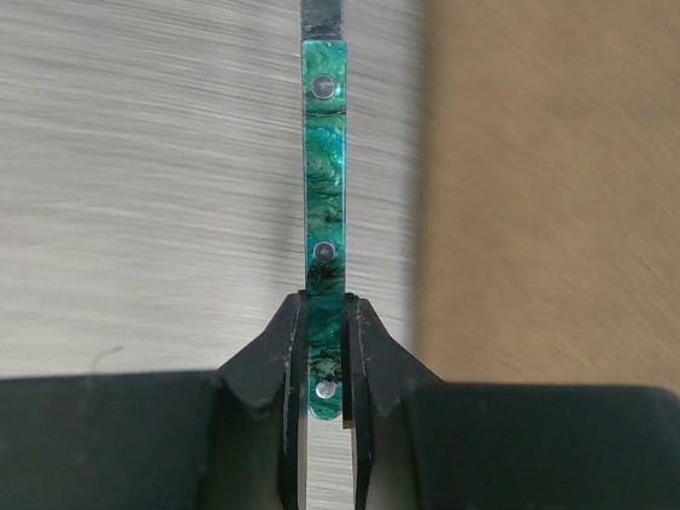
**Question:** What's the front-to-back distance from the point at (x=144, y=123) to the point at (x=499, y=363), relative to the camera? A rough figure will do.
**Answer:** 0.03 metres

**Question:** Does the gap between the lens and the point at (x=402, y=382) exceed 0.2 metres?
**Answer:** nope

**Question:** Given 0.1 metres, is the point at (x=201, y=199) nearer the camera than that?
**Answer:** nope

**Question:** In this picture, how far from the camera is the point at (x=388, y=153)? A rough figure will do.
**Answer:** 0.23 metres

**Question:** So how far away from us is the point at (x=339, y=57) in this picture? A rough figure will do.
**Answer:** 0.12 metres

**Question:** Camera-to-point at (x=340, y=388) range? A rough figure will do.
**Answer:** 0.15 metres

